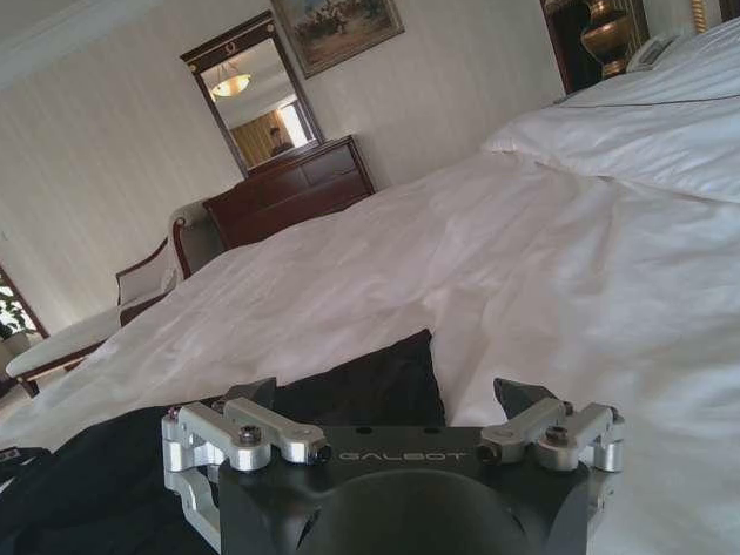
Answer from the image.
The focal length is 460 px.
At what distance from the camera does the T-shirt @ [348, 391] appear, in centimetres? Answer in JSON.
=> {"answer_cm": 42}
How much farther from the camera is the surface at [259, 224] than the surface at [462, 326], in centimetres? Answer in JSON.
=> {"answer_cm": 283}
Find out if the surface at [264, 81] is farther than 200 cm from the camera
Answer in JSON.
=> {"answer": true}
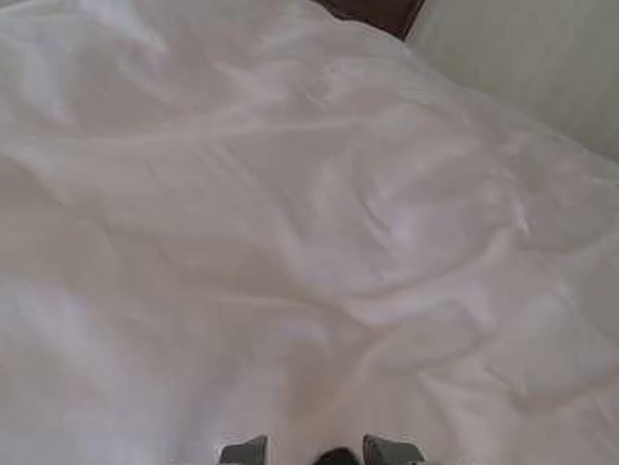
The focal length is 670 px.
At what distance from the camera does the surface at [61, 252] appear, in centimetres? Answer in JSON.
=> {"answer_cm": 26}
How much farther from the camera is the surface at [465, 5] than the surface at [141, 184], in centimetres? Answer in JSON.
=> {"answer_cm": 291}
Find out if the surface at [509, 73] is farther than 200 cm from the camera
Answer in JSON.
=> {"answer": true}
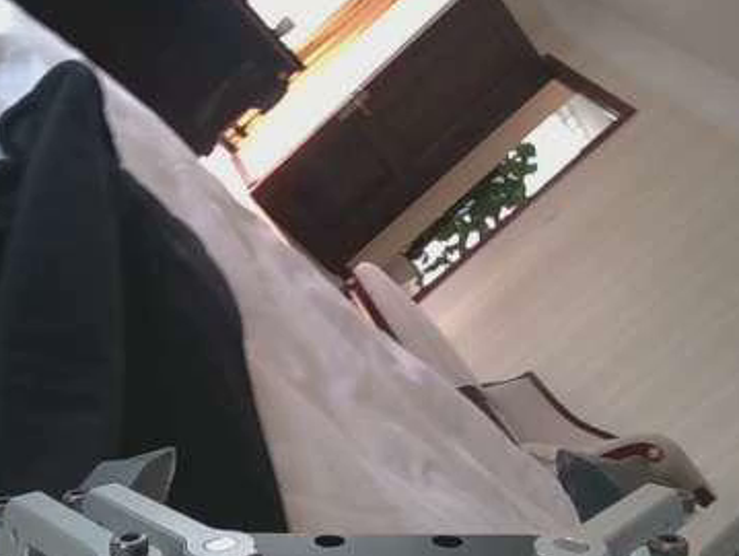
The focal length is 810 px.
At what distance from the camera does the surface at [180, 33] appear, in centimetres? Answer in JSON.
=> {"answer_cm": 335}
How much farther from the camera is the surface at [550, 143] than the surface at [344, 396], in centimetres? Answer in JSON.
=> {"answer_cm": 451}
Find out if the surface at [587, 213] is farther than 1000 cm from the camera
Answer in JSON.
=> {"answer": false}
